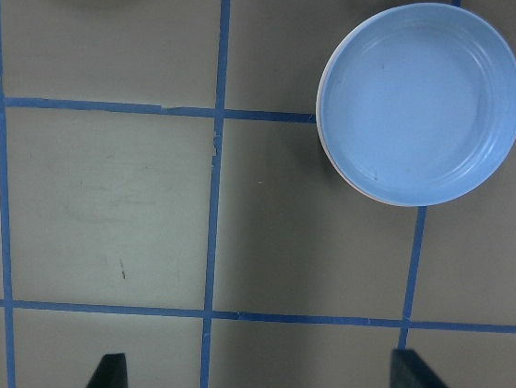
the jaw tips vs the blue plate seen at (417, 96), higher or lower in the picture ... lower
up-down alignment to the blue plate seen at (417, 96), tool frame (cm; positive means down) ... -14.2
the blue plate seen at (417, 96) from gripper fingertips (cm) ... 40.3
